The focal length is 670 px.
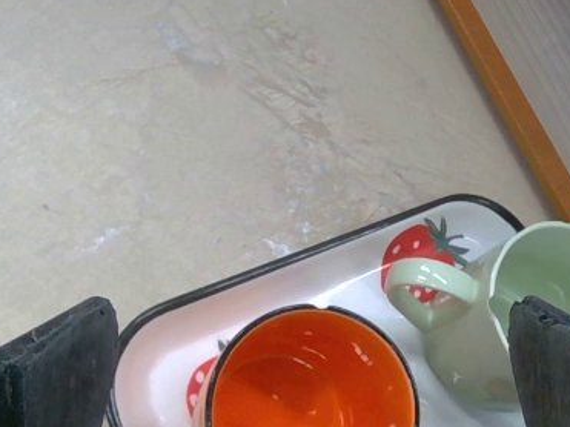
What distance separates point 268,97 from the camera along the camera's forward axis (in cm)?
41.7

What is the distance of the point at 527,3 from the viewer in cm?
49.3

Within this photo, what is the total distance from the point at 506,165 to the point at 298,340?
21.7 centimetres

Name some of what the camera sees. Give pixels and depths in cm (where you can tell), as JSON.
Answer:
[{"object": "orange cup", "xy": [314, 413], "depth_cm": 33.7}, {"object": "pale green cup", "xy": [555, 298]}]

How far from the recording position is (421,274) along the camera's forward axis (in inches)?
12.06

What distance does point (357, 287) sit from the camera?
1.245ft

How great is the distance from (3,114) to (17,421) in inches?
12.05

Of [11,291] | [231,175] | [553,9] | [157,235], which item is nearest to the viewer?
[11,291]

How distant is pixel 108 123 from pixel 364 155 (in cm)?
15.4

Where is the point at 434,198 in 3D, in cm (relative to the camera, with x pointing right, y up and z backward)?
(9.4, 0.9, -41.8)

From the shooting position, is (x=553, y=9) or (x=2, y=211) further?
(x=553, y=9)

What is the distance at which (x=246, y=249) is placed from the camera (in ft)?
1.236

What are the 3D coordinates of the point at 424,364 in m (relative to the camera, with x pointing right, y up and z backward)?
(0.079, -0.086, -0.372)

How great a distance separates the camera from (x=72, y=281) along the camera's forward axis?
13.72 inches

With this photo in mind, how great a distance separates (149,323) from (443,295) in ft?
0.491

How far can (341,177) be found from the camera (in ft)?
1.339

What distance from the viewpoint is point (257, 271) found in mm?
356

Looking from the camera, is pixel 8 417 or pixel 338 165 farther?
pixel 338 165
